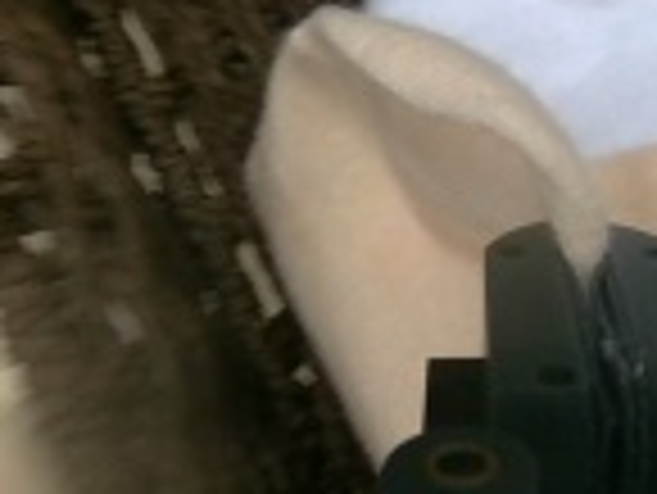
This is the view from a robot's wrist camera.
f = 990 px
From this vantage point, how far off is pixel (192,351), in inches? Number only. 6.2
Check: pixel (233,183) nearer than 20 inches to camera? Yes.
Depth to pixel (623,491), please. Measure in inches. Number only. 3.1
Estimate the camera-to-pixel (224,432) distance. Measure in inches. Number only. 6.0
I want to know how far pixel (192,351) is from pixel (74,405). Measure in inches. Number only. 1.0
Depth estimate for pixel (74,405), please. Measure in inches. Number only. 5.4
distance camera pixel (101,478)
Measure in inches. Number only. 5.3
